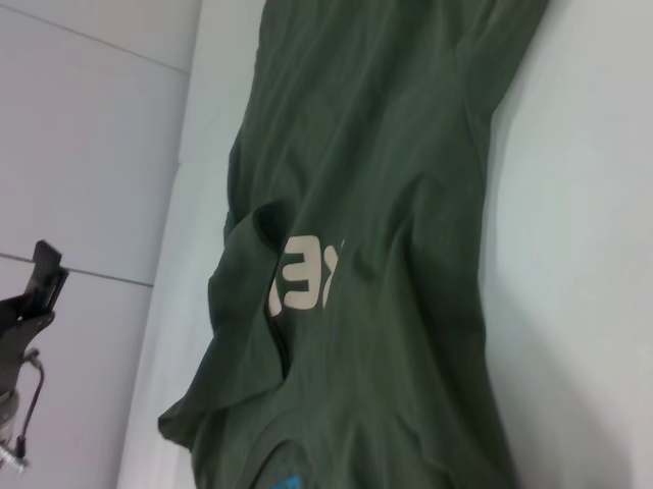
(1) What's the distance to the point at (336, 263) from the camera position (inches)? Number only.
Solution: 16
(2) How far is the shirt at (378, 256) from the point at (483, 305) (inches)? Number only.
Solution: 3
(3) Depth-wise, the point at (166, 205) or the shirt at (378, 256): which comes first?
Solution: shirt at (378, 256)
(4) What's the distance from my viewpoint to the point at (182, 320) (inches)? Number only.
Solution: 31
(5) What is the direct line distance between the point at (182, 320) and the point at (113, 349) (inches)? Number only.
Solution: 9
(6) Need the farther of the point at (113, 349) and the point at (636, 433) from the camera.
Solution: point at (113, 349)
